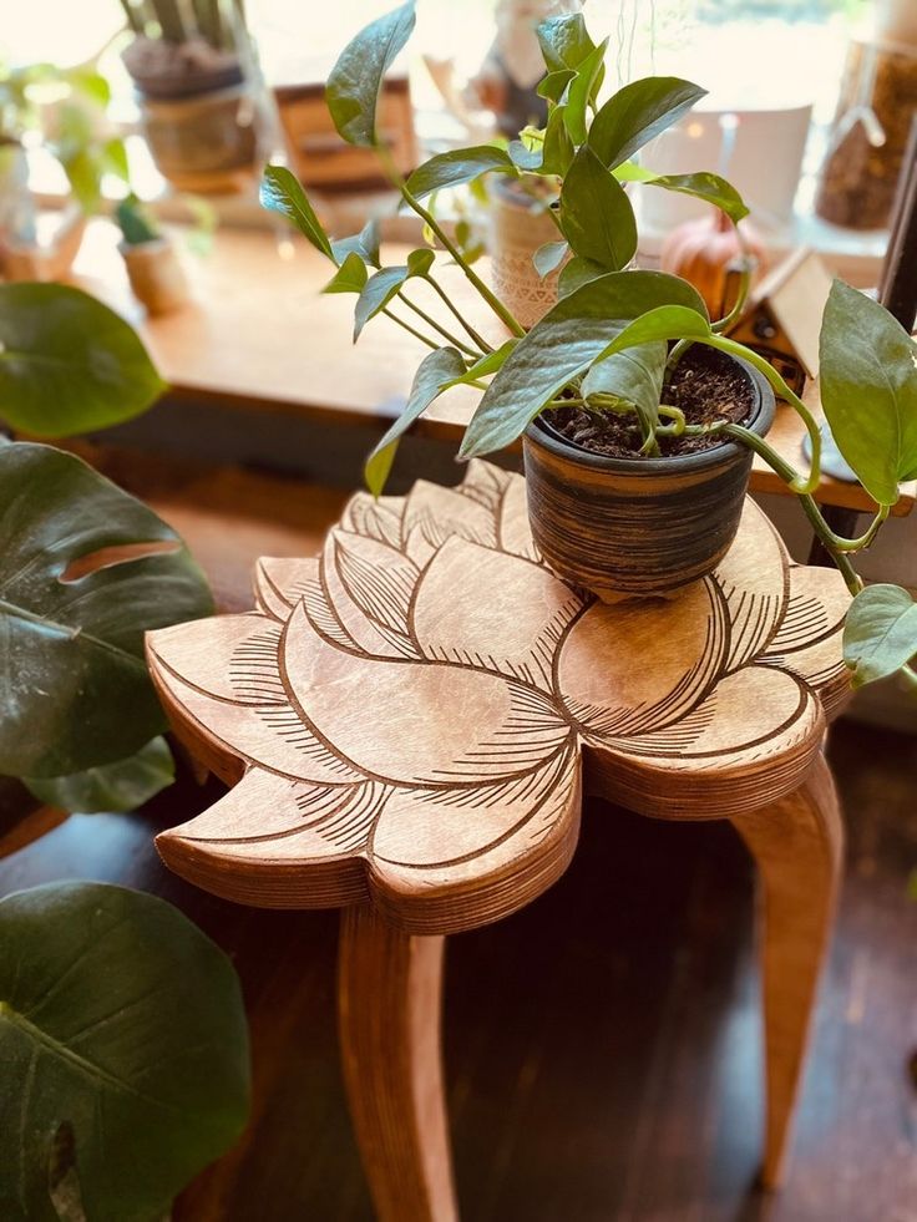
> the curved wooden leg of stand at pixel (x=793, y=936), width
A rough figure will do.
5 centimetres
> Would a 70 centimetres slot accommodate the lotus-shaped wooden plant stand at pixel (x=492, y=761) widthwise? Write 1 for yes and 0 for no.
1
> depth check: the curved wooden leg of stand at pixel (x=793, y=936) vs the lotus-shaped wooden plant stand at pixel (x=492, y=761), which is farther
The curved wooden leg of stand
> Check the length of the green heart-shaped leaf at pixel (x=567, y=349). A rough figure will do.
13 centimetres
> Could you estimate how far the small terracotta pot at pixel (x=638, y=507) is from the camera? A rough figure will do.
85 centimetres
